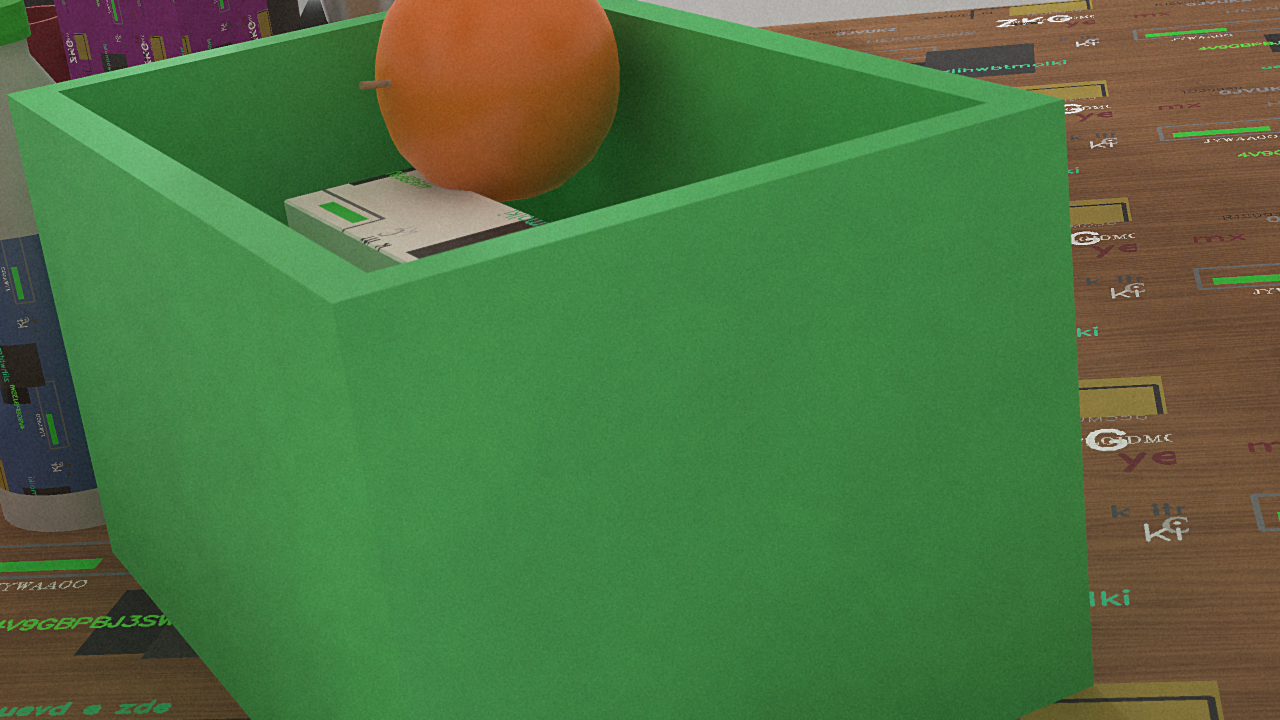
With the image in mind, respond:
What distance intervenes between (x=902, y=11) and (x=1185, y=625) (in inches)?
140.95

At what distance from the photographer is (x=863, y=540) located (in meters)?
0.540

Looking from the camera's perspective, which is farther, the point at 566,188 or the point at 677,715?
the point at 566,188

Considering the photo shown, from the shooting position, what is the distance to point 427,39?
0.659m

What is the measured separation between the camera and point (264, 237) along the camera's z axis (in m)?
0.505

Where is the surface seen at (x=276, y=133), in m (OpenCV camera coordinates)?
(-0.127, -0.079, 0.737)

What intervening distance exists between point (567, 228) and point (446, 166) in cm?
19.9

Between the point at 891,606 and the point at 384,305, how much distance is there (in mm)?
171

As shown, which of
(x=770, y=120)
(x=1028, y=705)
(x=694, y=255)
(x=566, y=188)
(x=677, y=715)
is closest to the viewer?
(x=694, y=255)

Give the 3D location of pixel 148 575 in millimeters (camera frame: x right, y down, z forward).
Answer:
(-167, 73, 714)

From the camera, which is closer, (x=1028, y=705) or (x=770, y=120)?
(x=1028, y=705)

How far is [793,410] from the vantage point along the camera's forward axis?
1.700 ft

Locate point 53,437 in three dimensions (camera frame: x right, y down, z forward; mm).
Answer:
(-214, 28, 771)

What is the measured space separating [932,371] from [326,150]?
0.956 ft

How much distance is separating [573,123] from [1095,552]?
214mm

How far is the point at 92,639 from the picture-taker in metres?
0.698

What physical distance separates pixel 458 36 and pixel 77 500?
0.249m

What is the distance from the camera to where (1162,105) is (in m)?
1.149

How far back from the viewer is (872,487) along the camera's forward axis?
537 mm

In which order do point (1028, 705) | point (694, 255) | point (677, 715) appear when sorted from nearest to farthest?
point (694, 255)
point (677, 715)
point (1028, 705)

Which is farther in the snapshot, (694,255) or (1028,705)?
(1028,705)

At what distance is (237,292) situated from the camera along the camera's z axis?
0.515 metres

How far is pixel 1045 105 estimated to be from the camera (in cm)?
53.2
